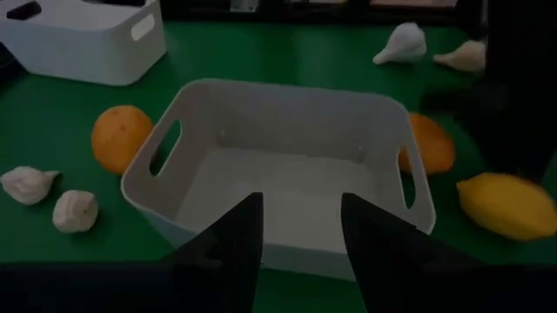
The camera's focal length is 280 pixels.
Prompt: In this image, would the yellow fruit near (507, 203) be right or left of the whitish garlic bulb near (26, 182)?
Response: Right

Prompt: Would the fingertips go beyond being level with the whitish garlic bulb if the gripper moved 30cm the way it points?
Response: Yes

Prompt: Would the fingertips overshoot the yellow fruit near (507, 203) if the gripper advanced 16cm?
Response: Yes

